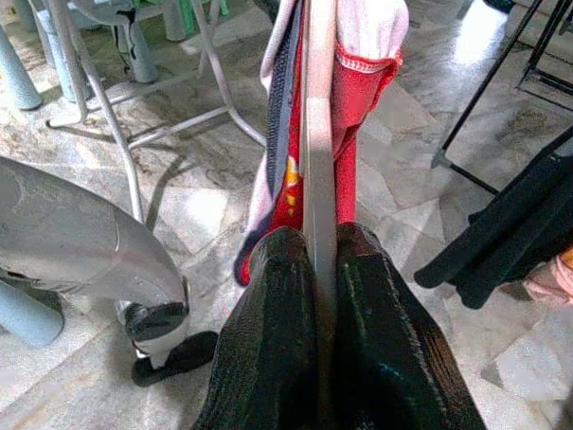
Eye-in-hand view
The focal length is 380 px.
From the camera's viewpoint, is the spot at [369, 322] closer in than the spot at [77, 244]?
yes
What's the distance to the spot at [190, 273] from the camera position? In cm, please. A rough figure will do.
approximately 90 cm
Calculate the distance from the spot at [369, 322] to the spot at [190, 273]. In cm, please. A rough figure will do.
approximately 88 cm
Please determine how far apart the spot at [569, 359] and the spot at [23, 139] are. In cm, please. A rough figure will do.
approximately 157 cm
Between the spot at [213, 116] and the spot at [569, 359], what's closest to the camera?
the spot at [569, 359]
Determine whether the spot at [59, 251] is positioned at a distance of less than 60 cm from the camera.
yes
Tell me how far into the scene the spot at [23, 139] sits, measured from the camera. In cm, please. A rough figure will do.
approximately 115 cm
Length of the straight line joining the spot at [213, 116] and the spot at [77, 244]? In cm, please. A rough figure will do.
approximately 78 cm
